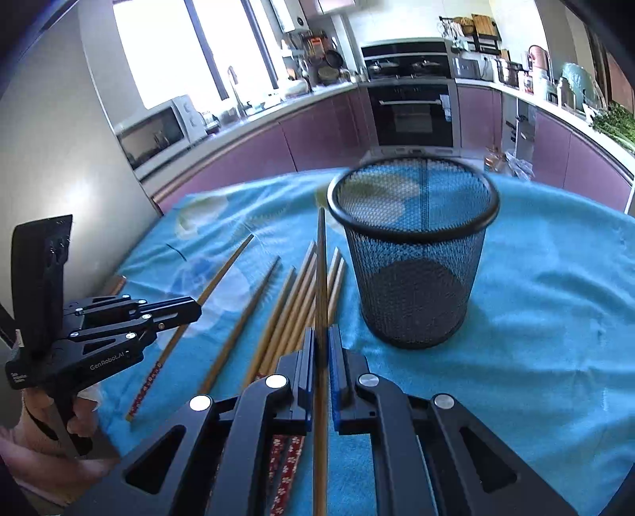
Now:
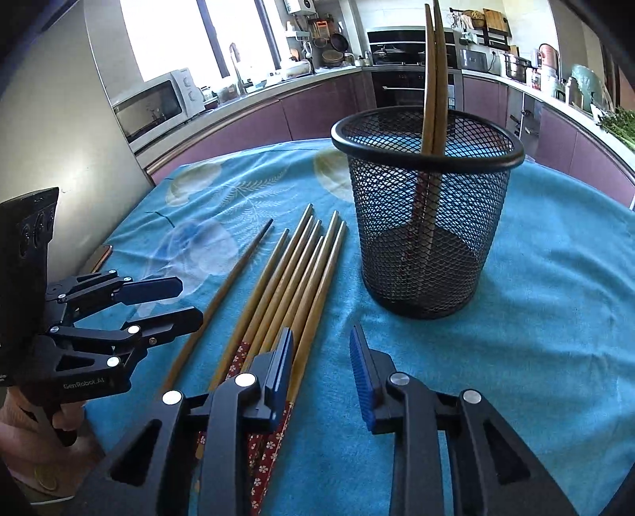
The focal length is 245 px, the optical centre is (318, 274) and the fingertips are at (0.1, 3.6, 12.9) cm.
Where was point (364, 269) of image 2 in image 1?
[361, 305]
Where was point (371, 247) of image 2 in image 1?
[367, 286]
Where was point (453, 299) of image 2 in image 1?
[442, 328]
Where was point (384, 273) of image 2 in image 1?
[380, 309]
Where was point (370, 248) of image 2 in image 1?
[366, 286]
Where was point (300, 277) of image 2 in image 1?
[307, 312]
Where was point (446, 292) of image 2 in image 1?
[435, 323]
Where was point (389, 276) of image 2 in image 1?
[384, 312]
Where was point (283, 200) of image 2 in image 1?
[288, 236]
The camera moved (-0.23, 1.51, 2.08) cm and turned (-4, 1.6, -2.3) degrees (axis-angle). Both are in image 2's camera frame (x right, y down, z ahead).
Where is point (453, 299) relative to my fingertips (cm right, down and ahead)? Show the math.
Match in image 1: (442, 328)
Lens distortion: significant, but it mostly cancels in the depth
Corrected for the turn = (442, 328) rotated by (4, -1.6, 2.3) degrees = (430, 314)
Parallax in x = 430 - 453 = -23 px
Pixels from centre = 430 - 318 = 112 px
Depth = (focal length · move right - pixels from centre · move ahead) / parallax = (245 · (-0.23) - 112 · 2.08) / (-23) = (-56.35 - 232.96) / (-23) = -289.31 / (-23) = 12.6 cm
Right of the camera ≈ 7.8 cm
Down from the camera ≈ 1.4 cm
Offset = (right, down, depth) - fingertips = (7.8, 1.4, 12.6) - (0.1, 3.6, 12.9) = (7.7, -2.2, -0.3) cm
Between the fingers? no
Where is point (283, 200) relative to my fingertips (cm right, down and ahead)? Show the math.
Match in image 1: (288, 236)
Lens distortion: too large to triangulate
Depth ≈ 25.0 cm
Right of the camera ≈ -3.7 cm
Down from the camera ≈ -7.9 cm
Offset = (right, down, depth) - fingertips = (-3.7, -7.9, 25.0) - (0.1, 3.6, 12.9) = (-3.8, -11.5, 12.1) cm
Between the fingers? no
